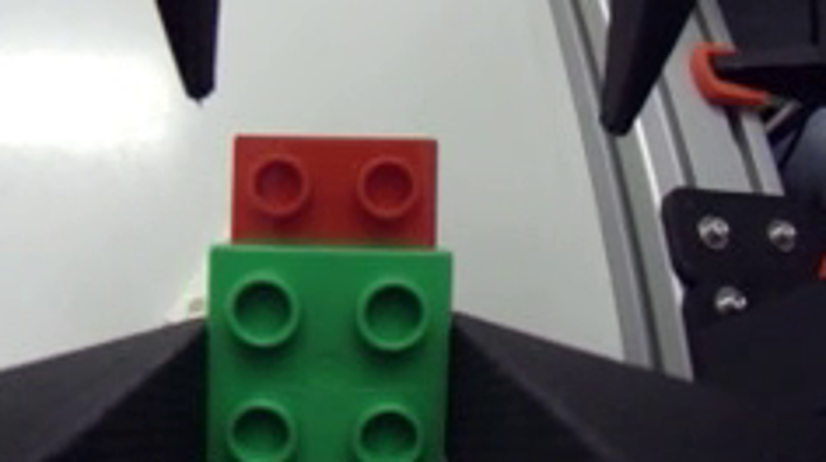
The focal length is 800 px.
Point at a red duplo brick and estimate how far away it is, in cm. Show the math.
Position in the image: (323, 187)
Opposite edges: (232, 188), (432, 193)
Span in pixels = √((432 - 232)² + (193 - 188)²) = 200 px
Actual span ≈ 3.1 cm
Distance = focal length · actual span / span in pixels = 800 · 3.1 / 200 = 12.4 cm
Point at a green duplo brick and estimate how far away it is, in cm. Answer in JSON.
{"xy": [330, 316], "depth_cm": 10.4}
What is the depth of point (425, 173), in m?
0.124
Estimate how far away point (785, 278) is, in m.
0.270
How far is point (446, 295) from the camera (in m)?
0.103
